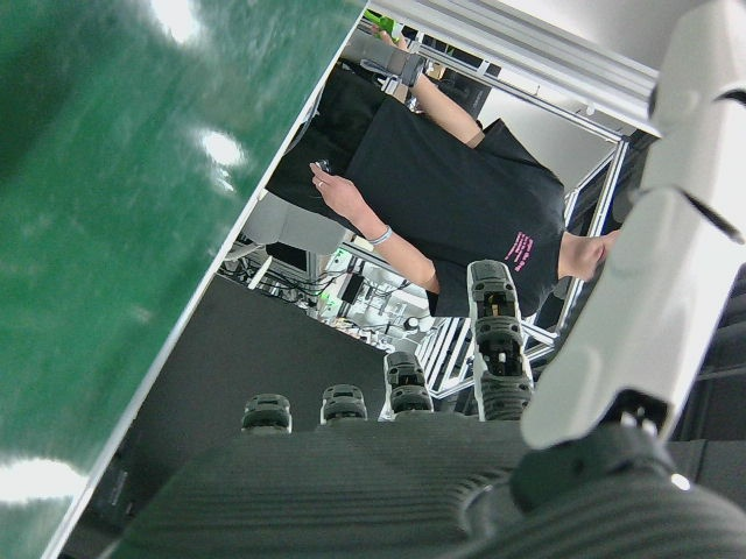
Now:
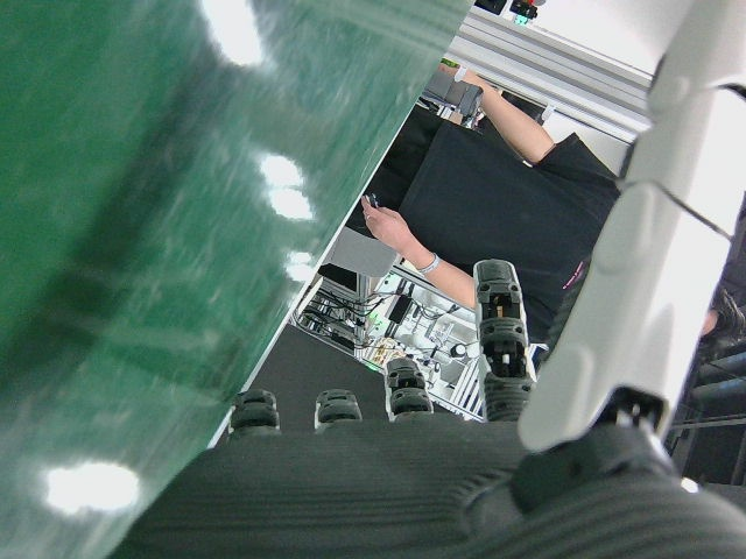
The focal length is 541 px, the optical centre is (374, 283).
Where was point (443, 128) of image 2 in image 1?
[386, 103]
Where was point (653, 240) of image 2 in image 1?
moved
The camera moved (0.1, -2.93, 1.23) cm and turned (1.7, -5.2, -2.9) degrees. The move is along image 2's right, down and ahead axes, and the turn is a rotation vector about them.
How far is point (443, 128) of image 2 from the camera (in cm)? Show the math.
Match in image 1: (386, 103)
Lens distortion: small
With the camera's turn undone = (386, 103) rotated by (-1.7, 5.2, 2.9) degrees = (444, 122)
Shift in y = 122 - 128 = -6 px, too small to triangulate
Depth by eye ≈ 122.3 cm
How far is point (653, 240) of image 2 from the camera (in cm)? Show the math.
Match in image 1: it moved, so can't triangulate
Depth by eye ≈ 7.3 cm
